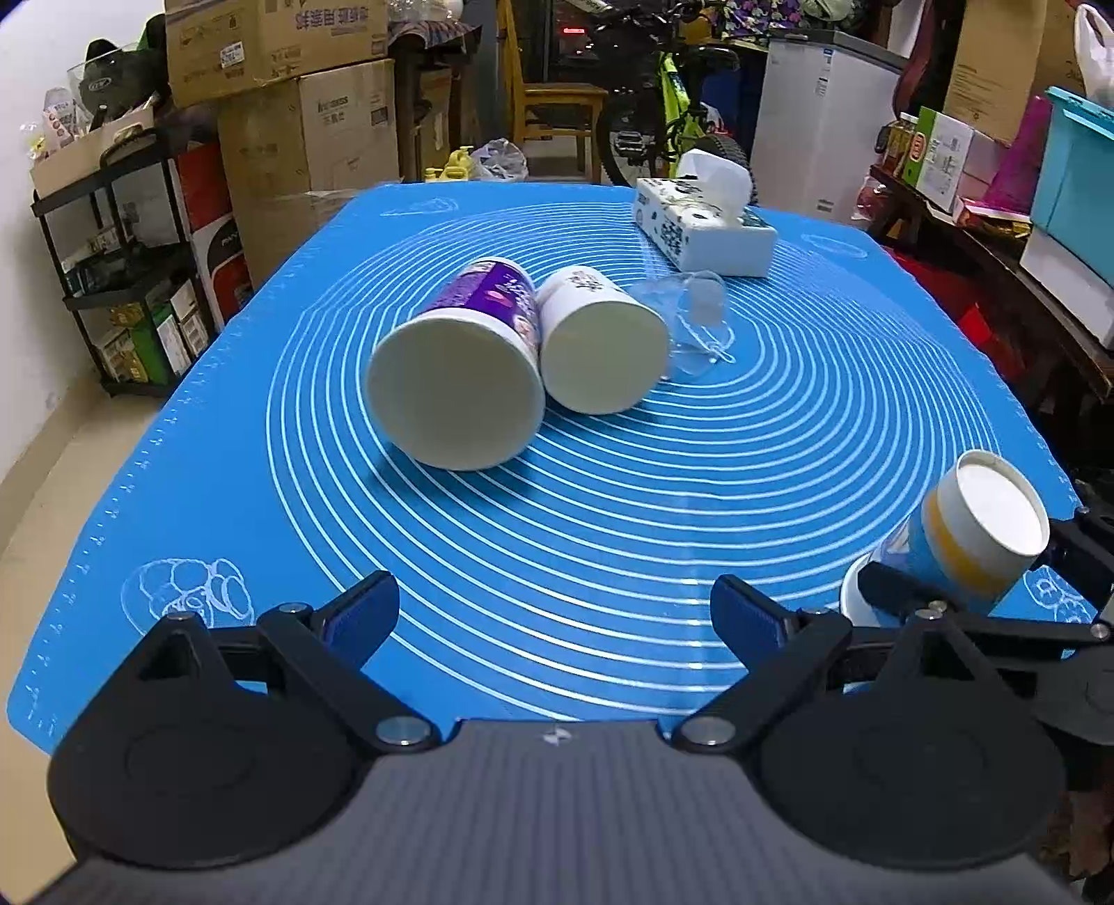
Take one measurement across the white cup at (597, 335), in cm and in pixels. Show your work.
Real size ≈ 6.6 cm
Endpoints: (552, 398), (628, 294)
Size in the image = √((628 - 552)² + (398 - 294)²) = 129 px
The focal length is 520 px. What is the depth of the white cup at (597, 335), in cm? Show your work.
Depth = focal length × real size / size in the image = 520 × 6.6 / 129 = 26.6 cm
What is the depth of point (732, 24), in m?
1.382
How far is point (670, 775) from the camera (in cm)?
5.1
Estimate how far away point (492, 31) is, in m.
1.456
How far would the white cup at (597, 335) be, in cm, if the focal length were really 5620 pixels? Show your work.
Depth = focal length × real size / size in the image = 5620 × 6.6 / 129 = 287.5 cm
